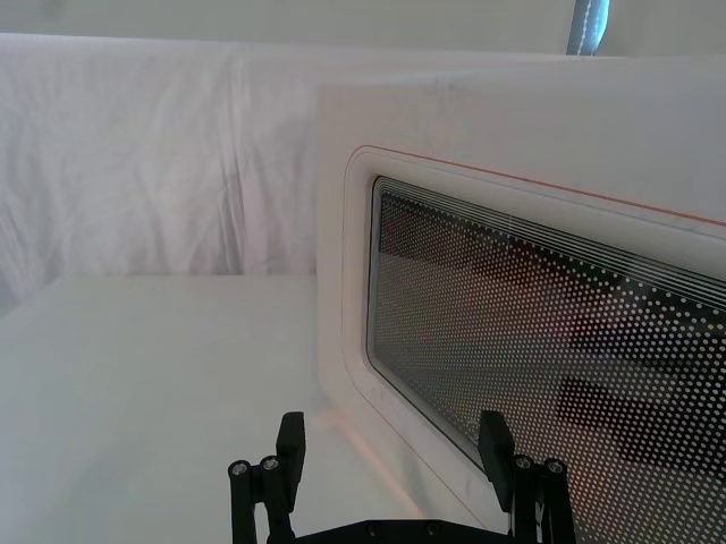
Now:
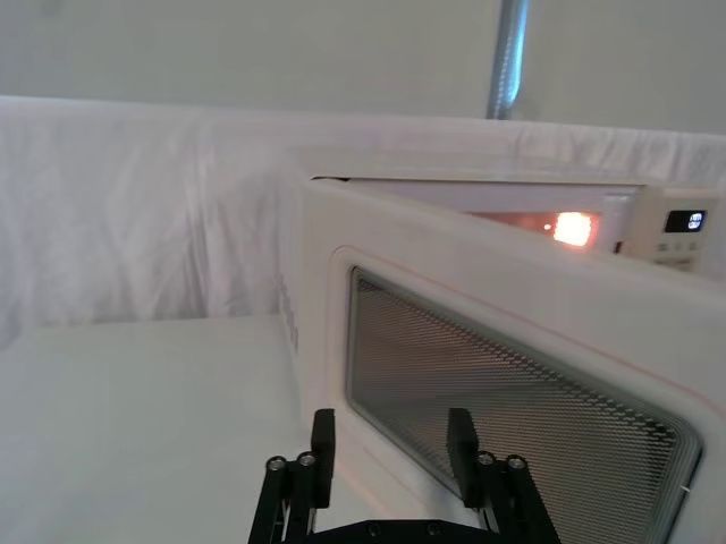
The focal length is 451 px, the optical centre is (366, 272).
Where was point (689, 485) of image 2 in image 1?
out of view
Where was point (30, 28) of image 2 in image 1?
out of view
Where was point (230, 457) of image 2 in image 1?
[234, 420]
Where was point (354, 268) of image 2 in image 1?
[376, 178]
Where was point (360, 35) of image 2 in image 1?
out of view
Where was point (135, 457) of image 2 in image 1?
[129, 411]
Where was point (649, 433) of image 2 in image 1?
out of view
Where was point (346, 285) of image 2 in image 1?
[366, 201]
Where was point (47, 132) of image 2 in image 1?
[78, 69]
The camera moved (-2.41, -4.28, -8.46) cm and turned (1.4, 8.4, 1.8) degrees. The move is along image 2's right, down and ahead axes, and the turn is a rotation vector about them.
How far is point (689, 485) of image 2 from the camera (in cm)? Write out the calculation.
Same point in image 1: out of view, so can't triangulate
Depth by eye ≈ 18.3 cm
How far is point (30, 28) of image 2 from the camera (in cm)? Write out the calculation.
Same point in image 1: out of view, so can't triangulate
Depth by eye ≈ 75.3 cm
